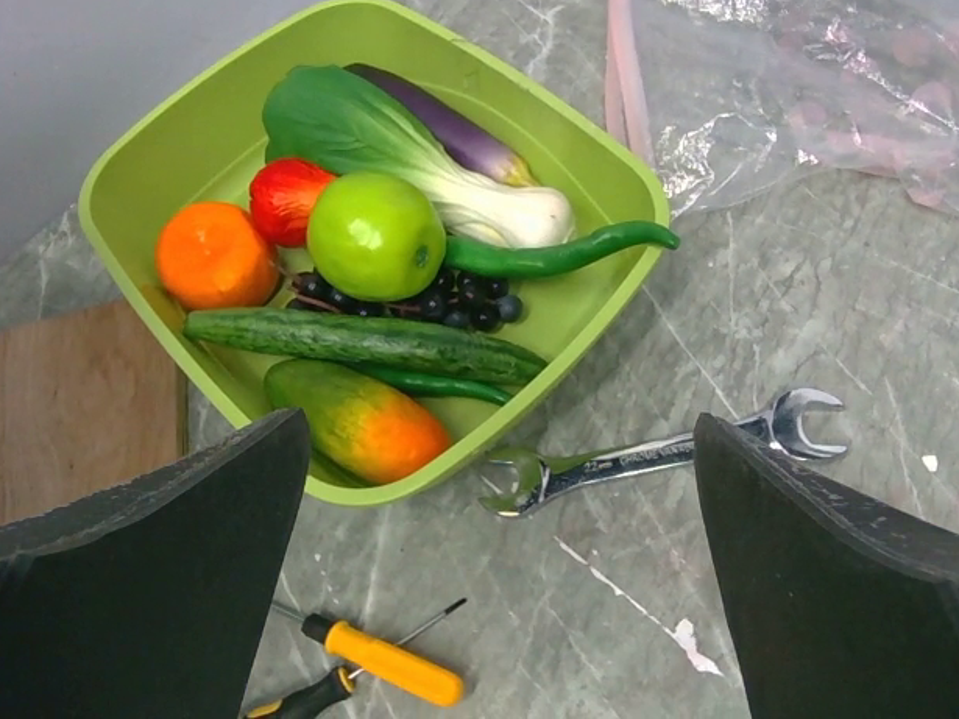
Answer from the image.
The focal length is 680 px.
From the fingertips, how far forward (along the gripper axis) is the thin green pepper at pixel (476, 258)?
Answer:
23.2 centimetres
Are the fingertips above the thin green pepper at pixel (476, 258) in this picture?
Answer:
no
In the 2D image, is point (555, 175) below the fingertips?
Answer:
no
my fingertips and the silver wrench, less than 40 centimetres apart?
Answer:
yes
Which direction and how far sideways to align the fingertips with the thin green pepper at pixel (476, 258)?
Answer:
left: 2.8 centimetres
